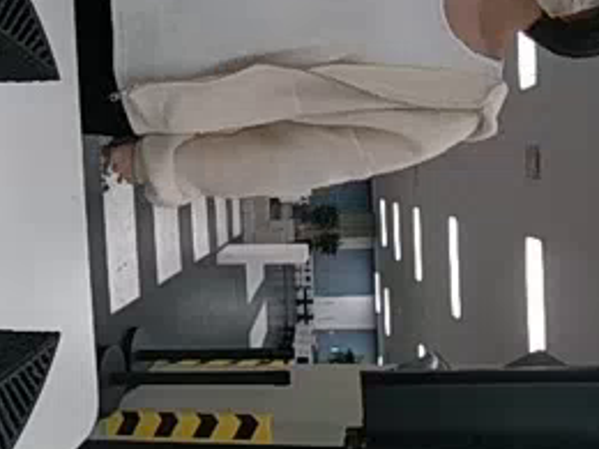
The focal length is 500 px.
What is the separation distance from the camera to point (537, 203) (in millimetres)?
4048

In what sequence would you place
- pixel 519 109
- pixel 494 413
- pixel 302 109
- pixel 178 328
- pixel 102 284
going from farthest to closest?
pixel 519 109
pixel 178 328
pixel 102 284
pixel 494 413
pixel 302 109

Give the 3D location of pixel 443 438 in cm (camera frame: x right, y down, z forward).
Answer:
(41.1, 62.3, 154.4)

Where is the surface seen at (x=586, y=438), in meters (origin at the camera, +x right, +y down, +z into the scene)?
(0.788, 0.595, 1.526)

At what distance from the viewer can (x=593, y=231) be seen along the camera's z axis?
129.06 inches

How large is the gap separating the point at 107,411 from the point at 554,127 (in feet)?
11.101

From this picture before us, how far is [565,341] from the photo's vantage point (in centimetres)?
372.2

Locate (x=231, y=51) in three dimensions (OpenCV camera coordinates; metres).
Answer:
(-0.101, -0.254, 0.718)

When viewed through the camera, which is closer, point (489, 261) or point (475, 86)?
point (475, 86)

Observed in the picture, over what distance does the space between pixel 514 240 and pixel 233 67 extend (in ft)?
14.089

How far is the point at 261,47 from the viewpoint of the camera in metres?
0.717

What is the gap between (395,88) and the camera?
2.431ft

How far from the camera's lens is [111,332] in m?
2.448

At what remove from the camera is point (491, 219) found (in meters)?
5.104

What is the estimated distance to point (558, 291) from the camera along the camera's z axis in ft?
12.414

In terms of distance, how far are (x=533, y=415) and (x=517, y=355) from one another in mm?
3332

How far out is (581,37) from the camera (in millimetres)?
792

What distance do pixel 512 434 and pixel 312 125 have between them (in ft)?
3.991

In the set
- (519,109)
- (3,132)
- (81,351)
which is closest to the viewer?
(3,132)

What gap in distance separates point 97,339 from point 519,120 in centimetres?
365.7

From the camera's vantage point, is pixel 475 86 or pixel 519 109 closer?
pixel 475 86

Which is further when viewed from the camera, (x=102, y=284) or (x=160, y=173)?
(x=102, y=284)

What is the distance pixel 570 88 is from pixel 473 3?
10.170ft
